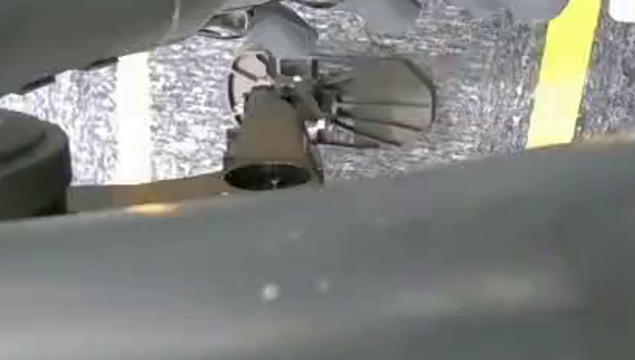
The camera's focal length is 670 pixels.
The surface at column 449, row 86 has a depth from the camera of 0.687 m.
Judging by eye, the surface at column 531, row 44 is 0.642 m from the camera.
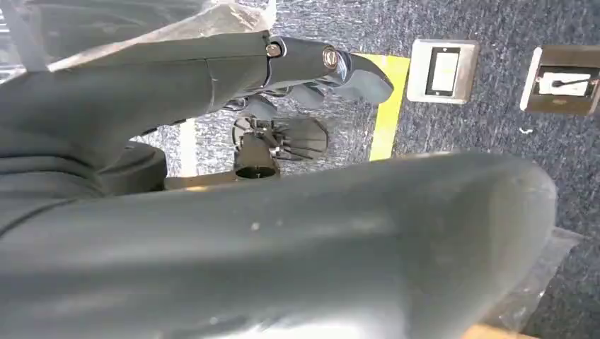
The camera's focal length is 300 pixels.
The surface at column 438, row 71 has a depth from the camera of 0.601 m.
Judging by eye, the surface at column 441, row 66 is 0.596 m from the camera.
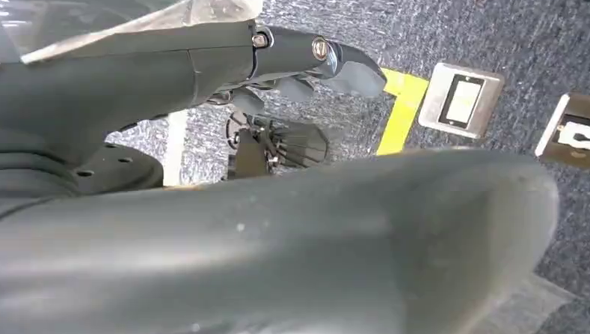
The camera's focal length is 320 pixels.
The surface at column 160, row 153 has a depth from the camera of 0.857 m.
Judging by eye, the surface at column 410, row 72 is 0.609 m from the camera.
